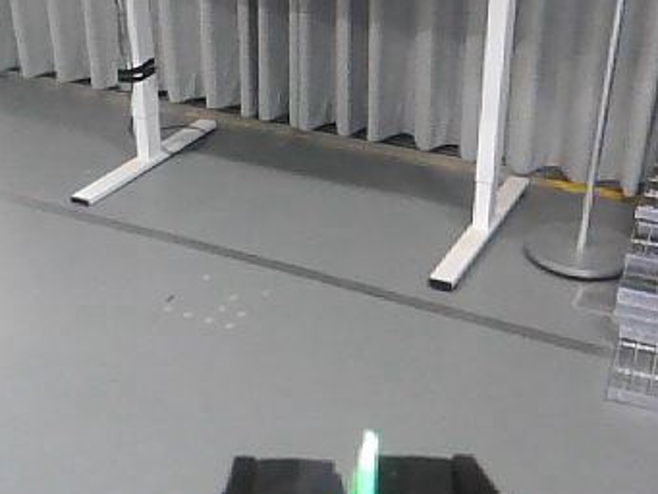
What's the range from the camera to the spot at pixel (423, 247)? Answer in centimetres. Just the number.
237.1
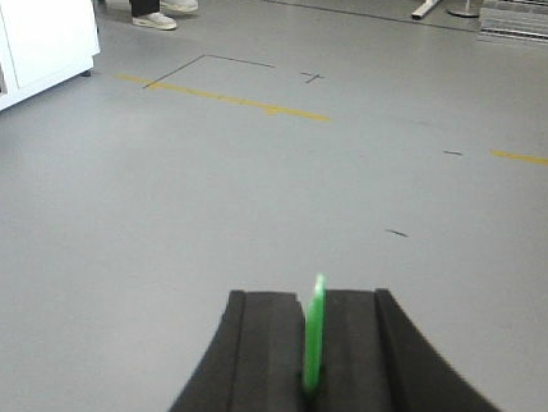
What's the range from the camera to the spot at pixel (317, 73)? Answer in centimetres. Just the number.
304.3
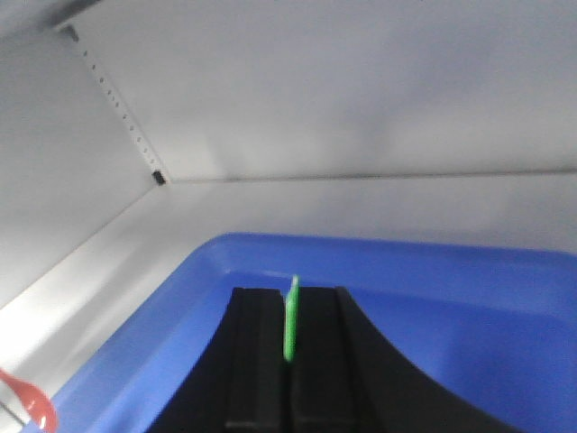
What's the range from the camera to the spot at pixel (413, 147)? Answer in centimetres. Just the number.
43.9
